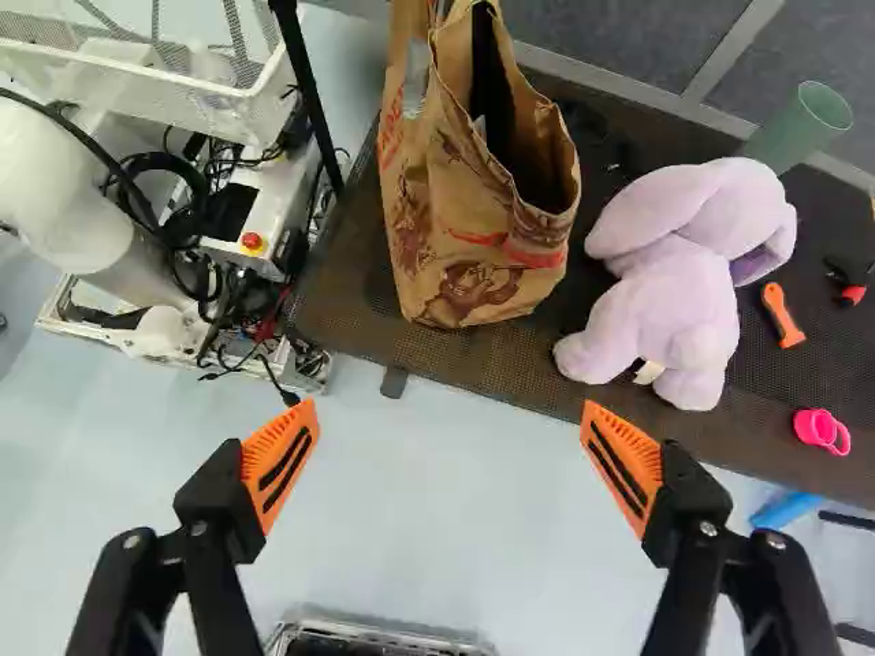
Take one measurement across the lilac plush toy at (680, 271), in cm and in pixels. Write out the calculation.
Actual size ≈ 22.5 cm
Edges: (654, 361), (714, 161)
Size in pixels = √((714 − 654)² + (361 − 161)²) = 209 px
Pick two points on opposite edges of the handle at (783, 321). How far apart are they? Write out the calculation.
Actual size ≈ 10.3 cm
Edges: (765, 285), (794, 344)
Size in pixels = √((794 − 765)² + (344 − 285)²) = 66 px
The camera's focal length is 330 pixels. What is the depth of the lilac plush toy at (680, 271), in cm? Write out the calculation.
Distance from the camera = focal length × actual size / size in pixels = 330 × 22.5 / 209 = 35.5 cm
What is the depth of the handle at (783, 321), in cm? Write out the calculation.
Distance from the camera = focal length × actual size / size in pixels = 330 × 10.3 / 66 = 51.5 cm
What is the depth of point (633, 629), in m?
0.96
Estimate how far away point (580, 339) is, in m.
0.42
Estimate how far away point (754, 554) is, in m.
0.10
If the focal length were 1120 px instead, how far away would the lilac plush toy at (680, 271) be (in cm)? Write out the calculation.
Distance from the camera = focal length × actual size / size in pixels = 1120 × 22.5 / 209 = 120.6 cm
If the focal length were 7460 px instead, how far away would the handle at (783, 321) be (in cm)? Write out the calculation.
Distance from the camera = focal length × actual size / size in pixels = 7460 × 10.3 / 66 = 1164.2 cm
